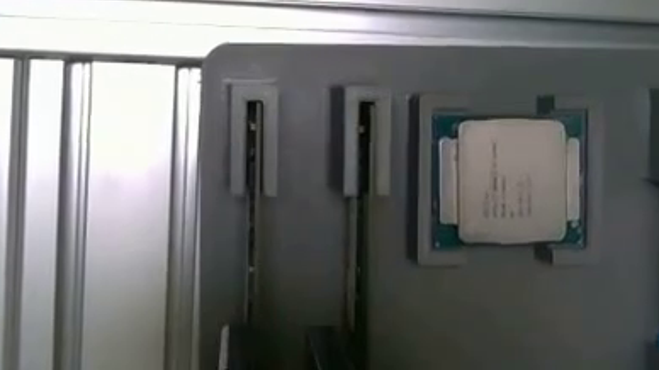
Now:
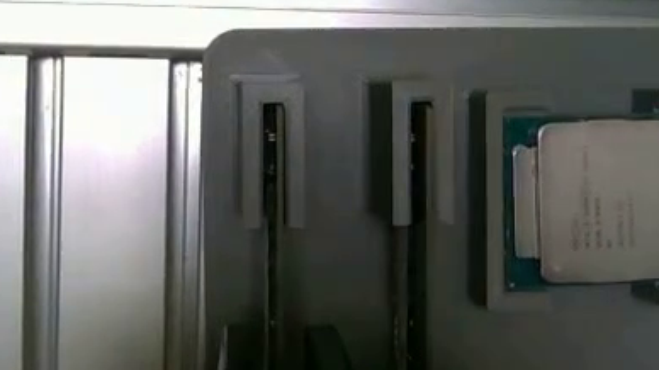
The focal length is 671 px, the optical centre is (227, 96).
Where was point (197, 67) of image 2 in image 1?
[197, 71]
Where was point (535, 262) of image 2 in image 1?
[455, 227]
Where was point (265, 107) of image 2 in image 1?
[249, 104]
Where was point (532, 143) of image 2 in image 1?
[454, 135]
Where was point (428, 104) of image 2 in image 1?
[372, 104]
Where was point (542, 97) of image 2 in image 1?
[464, 100]
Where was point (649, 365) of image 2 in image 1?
[547, 312]
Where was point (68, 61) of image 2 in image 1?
[95, 66]
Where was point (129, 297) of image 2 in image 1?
[140, 253]
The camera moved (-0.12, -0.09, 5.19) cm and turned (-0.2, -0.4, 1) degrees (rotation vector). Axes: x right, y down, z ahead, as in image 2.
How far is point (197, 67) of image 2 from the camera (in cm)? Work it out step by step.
Same point in image 1: (197, 71)
Lens distortion: small
Corrected for the turn = (197, 71) rotated by (0.2, 0.4, -1) degrees = (201, 69)
Parallax in x = 201 - 197 = 4 px, too small to triangulate
Depth by eye ~ 19.2 cm
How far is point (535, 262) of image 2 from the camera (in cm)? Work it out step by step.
Same point in image 1: (455, 227)
Lens distortion: small
Corrected for the turn = (455, 227) rotated by (0.2, 0.4, -1) degrees = (462, 221)
Parallax in x = 462 - 535 = -73 px
Pixels from centre = 462 - 227 = 235 px
Depth = (focal length * move right - pixels from centre * move ahead) / parallax = (671 * (-0.12) - 235 * 5.19) / (-73) = (-80.52 - 1219.65) / (-73) = -1300.17 / (-73) = 17.8 cm
